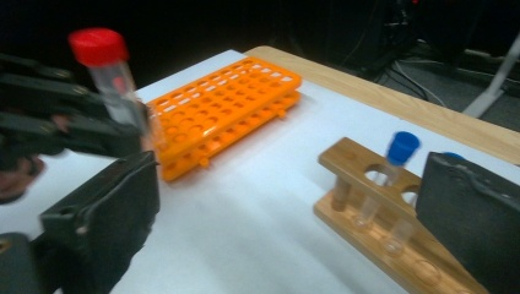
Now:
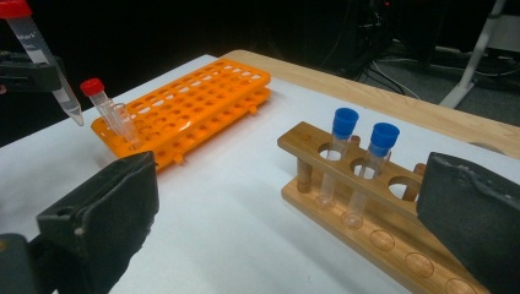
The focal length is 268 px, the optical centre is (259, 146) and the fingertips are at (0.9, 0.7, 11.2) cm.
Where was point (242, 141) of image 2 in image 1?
[269, 147]
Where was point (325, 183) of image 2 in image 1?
[367, 205]
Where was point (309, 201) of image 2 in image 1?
[344, 220]
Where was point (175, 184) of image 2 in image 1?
[200, 189]
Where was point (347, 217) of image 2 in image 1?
[387, 242]
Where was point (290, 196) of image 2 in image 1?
[322, 213]
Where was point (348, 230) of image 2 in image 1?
[386, 256]
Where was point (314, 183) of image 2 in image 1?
[350, 201]
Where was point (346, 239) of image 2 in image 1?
[383, 265]
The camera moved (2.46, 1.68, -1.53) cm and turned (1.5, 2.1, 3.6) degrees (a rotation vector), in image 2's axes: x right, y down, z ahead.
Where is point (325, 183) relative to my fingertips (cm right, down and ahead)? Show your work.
Match in image 1: (367, 205)
Lens distortion: small
Without the rotation = (367, 205) rotated by (-1.5, -2.1, -3.6) degrees = (360, 205)
Shift in x = 360 - 325 = 35 px
Pixels from centre = 360 - 259 = 101 px
Depth = (focal length * move right - pixels from centre * move ahead) / shift = (268 * 2.46 - 101 * (-1.53)) / 35 = (659.28 - (-154.53)) / 35 = 813.81 / 35 = 23.3 cm
Right of the camera = (x - centre x) * depth / focal length = (325 - 259) * 23.3 / 268 = 5.7 cm
Down from the camera = (y - centre y) * depth / focal length = (183 - 146) * 23.3 / 268 = 3.2 cm
Offset = (right, down, depth) - fingertips = (5.7, 3.2, 23.3) - (0.9, 0.7, 11.2) = (4.8, 2.5, 12.1) cm
Would closing now pinch that exact spot? no
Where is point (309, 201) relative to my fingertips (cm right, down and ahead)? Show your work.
Match in image 1: (344, 220)
Lens distortion: small
Without the rotation = (344, 220) rotated by (-1.5, -2.1, -3.6) degrees = (339, 222)
Shift in x = 339 - 309 = 30 px
Pixels from centre = 339 - 259 = 80 px
Depth = (focal length * move right - pixels from centre * move ahead) / shift = (268 * 2.46 - 80 * (-1.53)) / 30 = (659.28 - (-122.4)) / 30 = 781.68 / 30 = 26.1 cm
Right of the camera = (x - centre x) * depth / focal length = (309 - 259) * 26.1 / 268 = 4.9 cm
Down from the camera = (y - centre y) * depth / focal length = (201 - 146) * 26.1 / 268 = 5.4 cm
Offset = (right, down, depth) - fingertips = (4.9, 5.4, 26.1) - (0.9, 0.7, 11.2) = (4.0, 4.7, 14.9) cm
Would closing now pinch that exact spot? no
